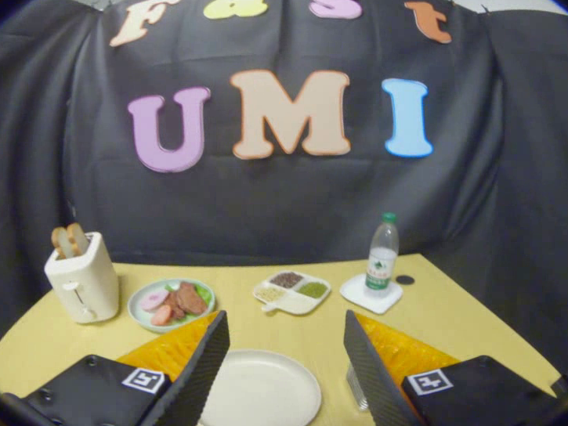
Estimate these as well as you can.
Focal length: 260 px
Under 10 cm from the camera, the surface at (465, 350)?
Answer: No.
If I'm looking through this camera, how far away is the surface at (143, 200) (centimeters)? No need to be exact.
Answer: 81 cm.
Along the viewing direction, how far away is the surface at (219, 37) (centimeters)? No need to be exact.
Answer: Roughly 68 cm.
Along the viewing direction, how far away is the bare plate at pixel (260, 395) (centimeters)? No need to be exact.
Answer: 29 cm or so.
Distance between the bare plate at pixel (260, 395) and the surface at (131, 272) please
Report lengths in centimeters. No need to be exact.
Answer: Just about 58 cm.
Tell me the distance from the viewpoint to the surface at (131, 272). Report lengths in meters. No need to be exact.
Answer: Close to 0.66 m.
